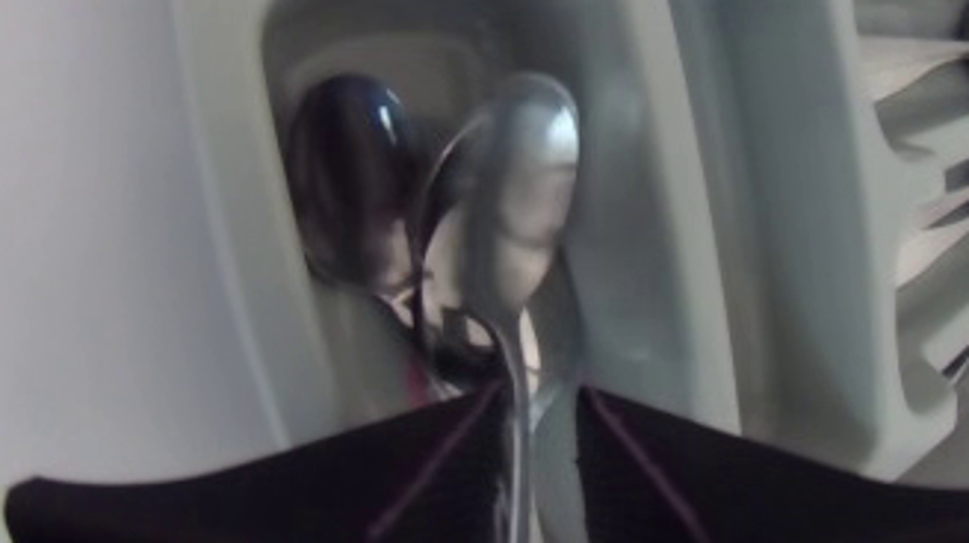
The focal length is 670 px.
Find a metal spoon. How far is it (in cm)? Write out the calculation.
Pixel: (350, 131)
Edges: (345, 283), (358, 74)
Apparent size = √((358 − 345)² + (283 − 74)²) = 209 px
True size ≈ 3.3 cm
Distance from the camera = focal length × true size ÷ apparent size = 670 × 3.3 ÷ 209 = 10.6 cm
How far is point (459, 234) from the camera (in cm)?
10.2
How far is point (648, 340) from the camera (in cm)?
11.9
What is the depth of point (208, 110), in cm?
8.2
